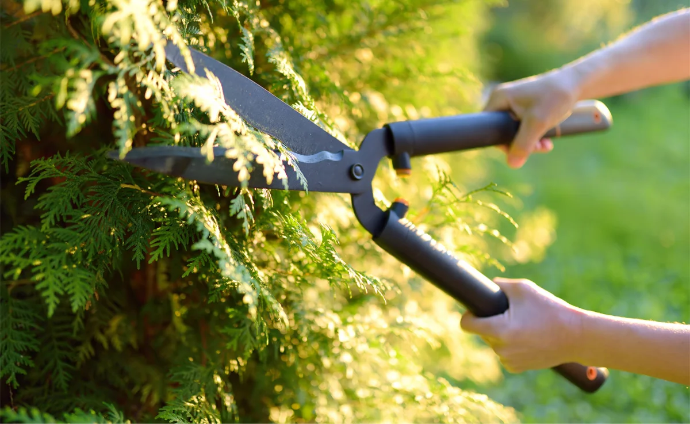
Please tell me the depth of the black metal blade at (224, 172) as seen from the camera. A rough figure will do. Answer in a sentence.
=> Its depth is about 25 inches.
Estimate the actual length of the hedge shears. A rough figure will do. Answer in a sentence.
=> I'd say 23 inches.
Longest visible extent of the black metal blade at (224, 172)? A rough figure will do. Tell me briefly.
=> Somewhere around 9 inches.
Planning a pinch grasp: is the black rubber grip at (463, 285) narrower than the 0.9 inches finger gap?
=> No.
